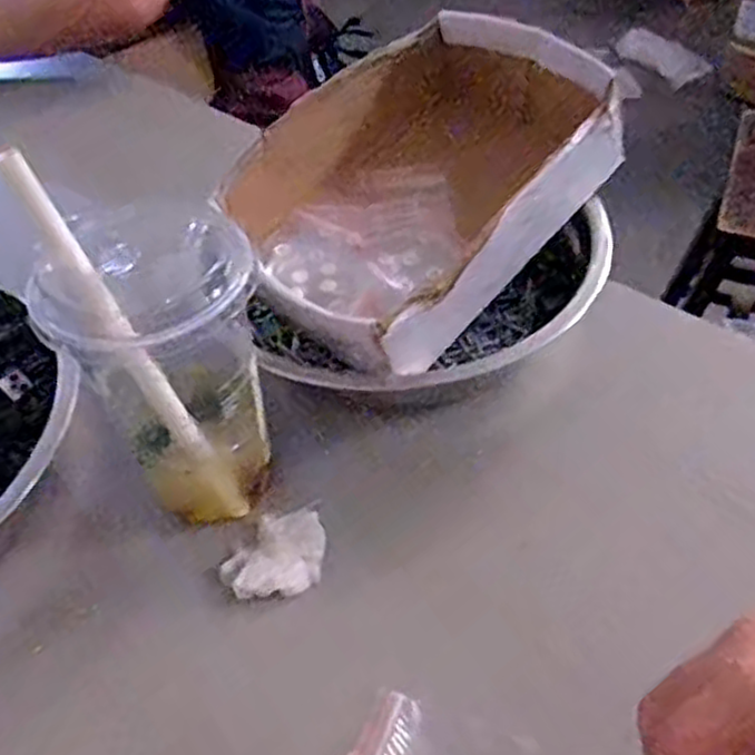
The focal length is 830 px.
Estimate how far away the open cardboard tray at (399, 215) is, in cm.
50.9
